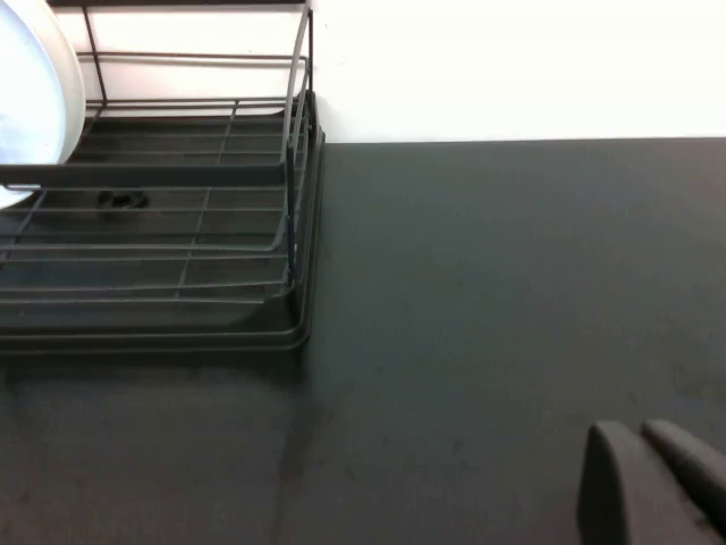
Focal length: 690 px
[request] Which lies at the greater depth: the rack located at x=228, y=227 or the spot at x=558, y=53?
[reply] spot at x=558, y=53
[request] Guess how far the spot at x=126, y=492 is from the lens. Answer in cm.
[reply] 37.2
[request] I'm trying to figure out if the spot at x=436, y=200 or the spot at x=644, y=517 is closer to the camera. Which?
[reply] spot at x=644, y=517
[request] Say the depth of the spot at x=258, y=249. Answer in cm.
[reply] 49.9
[request] Depth to the spot at x=303, y=288, please. Answer in cm.
[reply] 46.5
